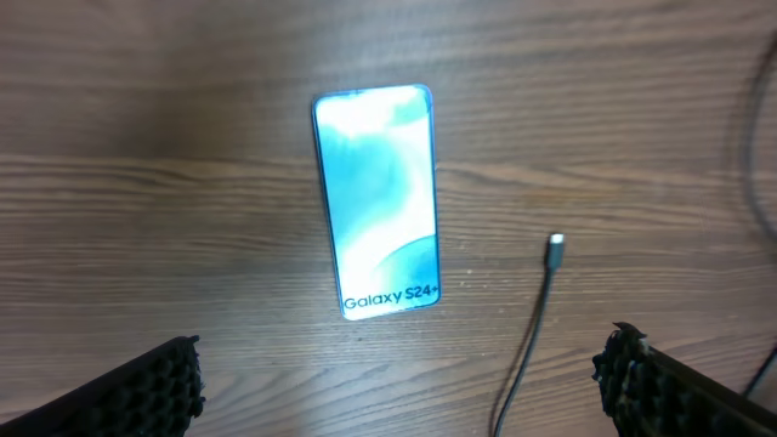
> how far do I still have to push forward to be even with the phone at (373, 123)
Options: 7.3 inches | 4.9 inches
7.3 inches
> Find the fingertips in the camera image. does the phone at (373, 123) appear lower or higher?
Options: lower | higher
higher
